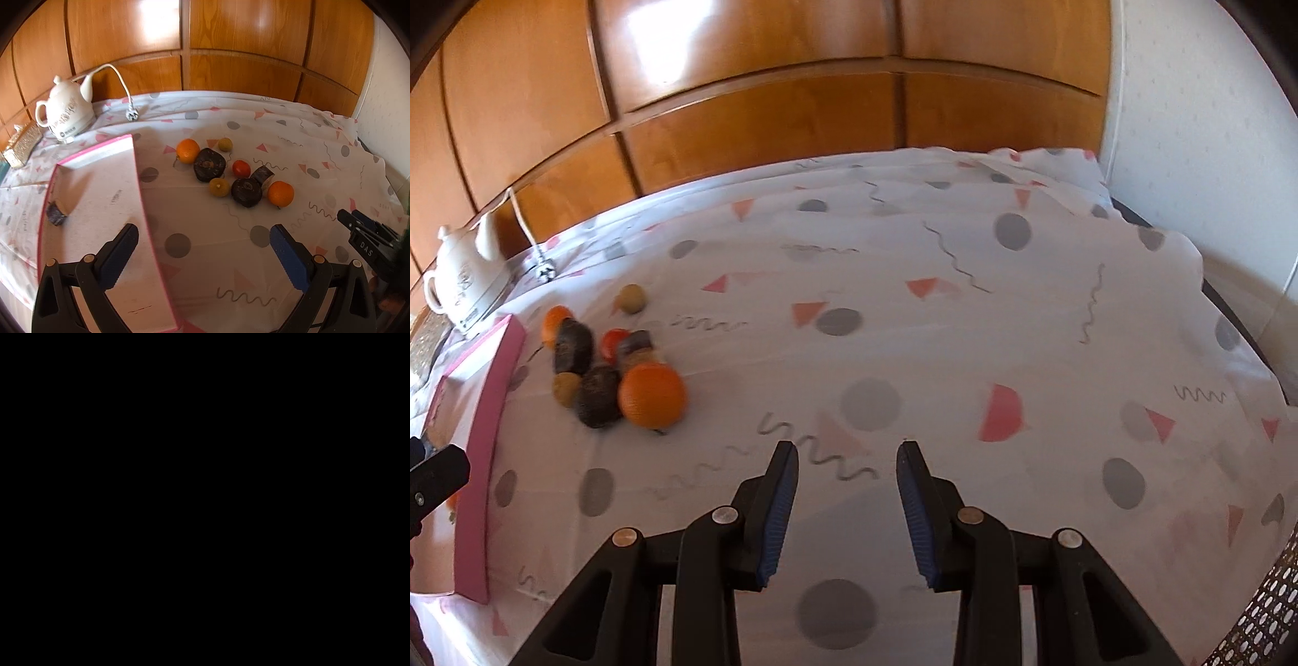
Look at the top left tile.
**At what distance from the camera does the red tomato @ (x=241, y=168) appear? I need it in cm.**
23.3cm.

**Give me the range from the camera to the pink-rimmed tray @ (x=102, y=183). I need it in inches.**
8.7in.

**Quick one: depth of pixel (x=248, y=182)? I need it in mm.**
215mm.

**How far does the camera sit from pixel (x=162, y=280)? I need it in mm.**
139mm.

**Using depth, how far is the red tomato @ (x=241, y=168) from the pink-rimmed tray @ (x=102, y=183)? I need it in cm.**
22.5cm.

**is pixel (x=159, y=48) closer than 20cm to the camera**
No.

